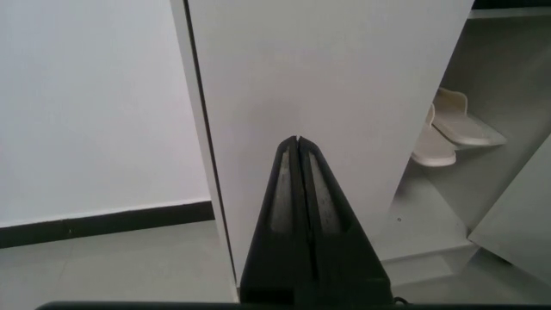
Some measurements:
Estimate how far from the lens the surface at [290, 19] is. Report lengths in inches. The depth is 8.8 inches.
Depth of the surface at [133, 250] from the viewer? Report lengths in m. 0.696 meters, roughly.
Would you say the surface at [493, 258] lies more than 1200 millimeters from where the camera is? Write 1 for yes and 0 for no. 0
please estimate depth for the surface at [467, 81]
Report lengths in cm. Around 54.8 centimeters.
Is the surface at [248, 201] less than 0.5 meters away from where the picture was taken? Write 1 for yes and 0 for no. 1
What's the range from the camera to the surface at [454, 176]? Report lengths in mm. I'd estimate 611 millimeters.
